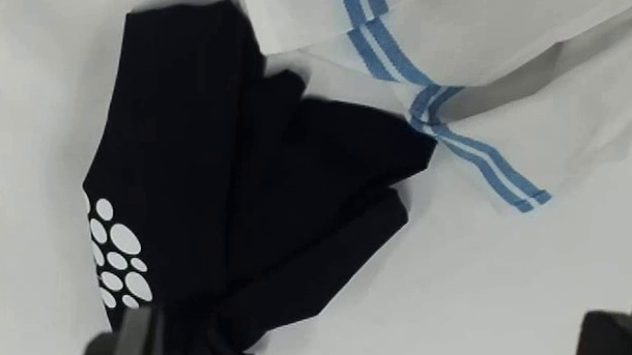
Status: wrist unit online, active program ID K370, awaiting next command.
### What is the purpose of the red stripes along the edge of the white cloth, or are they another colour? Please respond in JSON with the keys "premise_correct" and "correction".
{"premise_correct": false, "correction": "The stripes along the edge of the white cloth are blue, not red."}

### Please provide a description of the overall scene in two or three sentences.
A crumpled black fabric item with a cluster of white oval spots lies on a pale surface. To its upper right is a white cloth with blue stripes along its edge. Dark tips, probably those of the gripper, are visible near the lower corners of the view.

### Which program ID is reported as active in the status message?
Program ID K370.

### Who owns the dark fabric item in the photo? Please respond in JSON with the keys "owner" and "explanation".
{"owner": null, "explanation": "The owner of the fabric item cannot be determined from the photo."}

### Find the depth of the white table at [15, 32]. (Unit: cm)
53.5 centimetres

